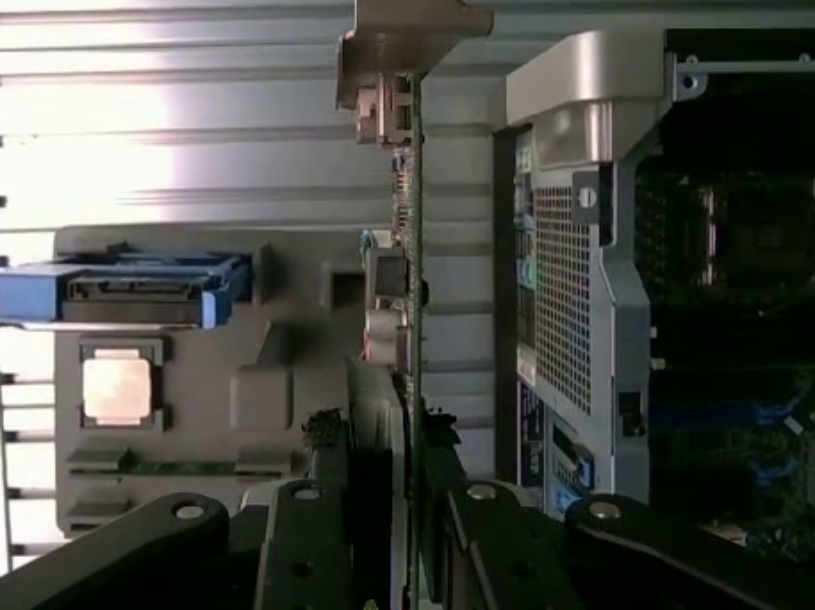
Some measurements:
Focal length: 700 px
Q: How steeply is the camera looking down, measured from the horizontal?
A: about 80°
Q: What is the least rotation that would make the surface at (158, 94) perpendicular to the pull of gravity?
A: about 0°
